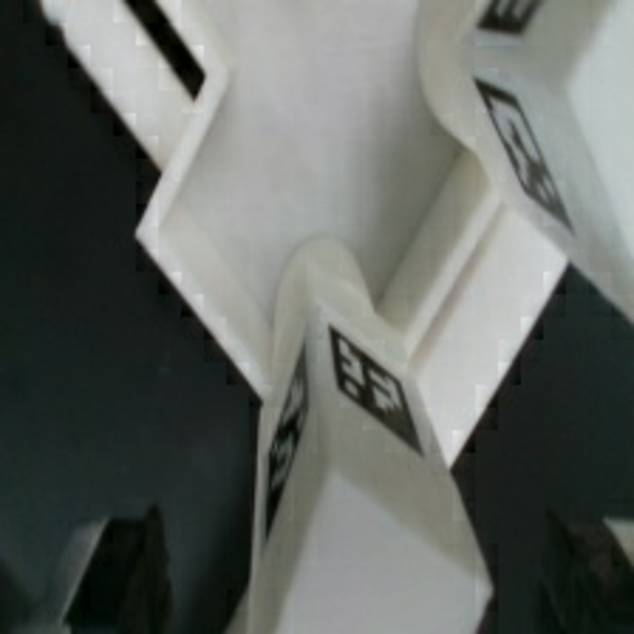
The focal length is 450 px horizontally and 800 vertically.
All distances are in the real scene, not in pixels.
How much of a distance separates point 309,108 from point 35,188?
0.284 ft

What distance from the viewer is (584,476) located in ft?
0.59

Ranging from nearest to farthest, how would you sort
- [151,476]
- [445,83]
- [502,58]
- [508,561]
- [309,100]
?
1. [502,58]
2. [445,83]
3. [309,100]
4. [151,476]
5. [508,561]

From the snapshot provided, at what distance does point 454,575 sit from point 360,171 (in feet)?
0.29

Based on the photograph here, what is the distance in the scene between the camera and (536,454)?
0.17 metres

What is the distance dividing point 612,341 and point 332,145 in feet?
0.37

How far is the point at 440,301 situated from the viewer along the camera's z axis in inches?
5.15

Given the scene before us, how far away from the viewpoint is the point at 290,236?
0.15m

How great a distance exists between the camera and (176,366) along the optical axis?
15.5cm

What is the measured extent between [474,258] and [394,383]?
0.131 feet

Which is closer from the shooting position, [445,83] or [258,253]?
[445,83]

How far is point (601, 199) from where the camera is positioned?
2.56 inches

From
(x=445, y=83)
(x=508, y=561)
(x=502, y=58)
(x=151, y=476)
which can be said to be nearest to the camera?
(x=502, y=58)

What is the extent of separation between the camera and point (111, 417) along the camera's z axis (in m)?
0.16

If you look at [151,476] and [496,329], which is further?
[151,476]

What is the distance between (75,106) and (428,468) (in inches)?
4.70

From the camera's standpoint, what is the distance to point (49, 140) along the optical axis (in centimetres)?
13.7

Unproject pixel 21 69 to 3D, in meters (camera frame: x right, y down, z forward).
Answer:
(-0.089, -0.041, 0.133)

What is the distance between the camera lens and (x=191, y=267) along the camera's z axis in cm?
12.5

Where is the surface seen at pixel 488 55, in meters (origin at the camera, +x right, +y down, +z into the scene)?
(0.032, -0.027, 0.085)

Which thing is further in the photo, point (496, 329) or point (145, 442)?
point (145, 442)

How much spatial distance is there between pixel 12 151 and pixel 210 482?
8.8 centimetres

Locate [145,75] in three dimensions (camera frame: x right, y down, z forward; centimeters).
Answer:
(-4.7, -3.6, 12.1)
